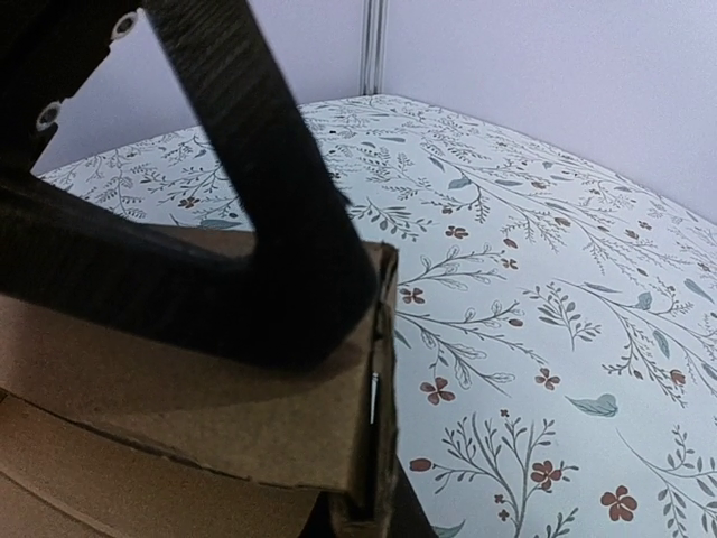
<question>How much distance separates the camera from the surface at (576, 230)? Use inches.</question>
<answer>10.9 inches</answer>
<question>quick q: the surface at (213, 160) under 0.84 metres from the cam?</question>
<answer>yes</answer>
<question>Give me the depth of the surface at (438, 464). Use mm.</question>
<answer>127 millimetres</answer>
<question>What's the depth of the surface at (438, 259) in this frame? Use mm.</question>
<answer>234 millimetres</answer>
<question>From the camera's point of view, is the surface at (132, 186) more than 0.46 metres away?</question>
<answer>no</answer>
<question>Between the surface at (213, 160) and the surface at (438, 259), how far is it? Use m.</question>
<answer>0.256 metres</answer>
